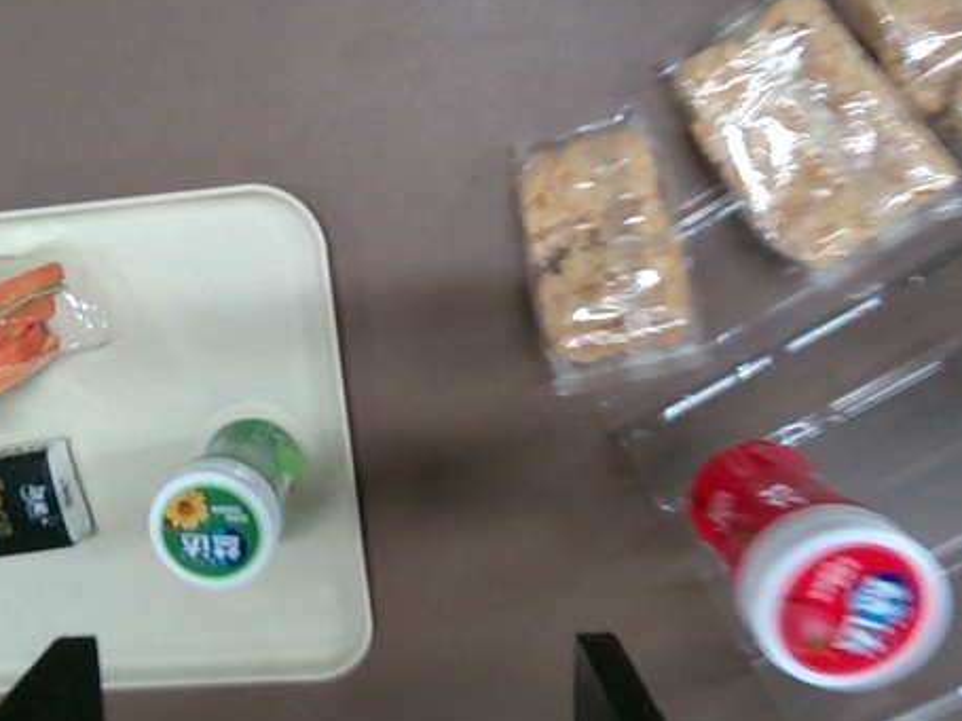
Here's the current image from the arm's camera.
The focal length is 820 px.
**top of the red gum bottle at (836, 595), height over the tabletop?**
About 17.2 cm

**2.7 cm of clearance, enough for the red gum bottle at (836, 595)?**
No

